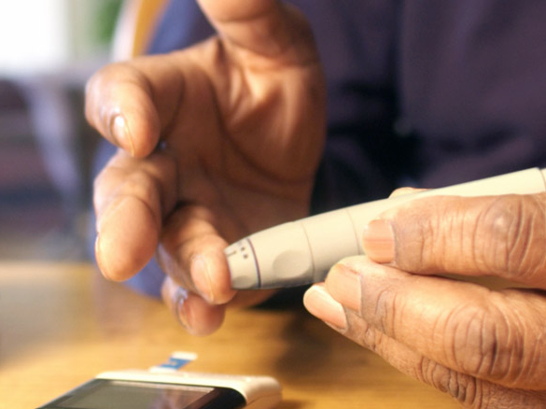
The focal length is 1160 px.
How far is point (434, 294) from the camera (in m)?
0.297
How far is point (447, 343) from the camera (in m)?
0.294
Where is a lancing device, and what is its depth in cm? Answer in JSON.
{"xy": [346, 227], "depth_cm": 35.0}
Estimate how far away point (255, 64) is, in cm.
45.2
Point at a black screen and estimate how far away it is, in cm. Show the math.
Position in the image: (152, 401)
Endpoints: (43, 405), (245, 405)
Span in pixels = 245 - 43 = 202 px
Physical span ≈ 5.7 cm
Distance = focal length · physical span / span in pixels = 1160 · 5.7 / 202 = 32.7 cm
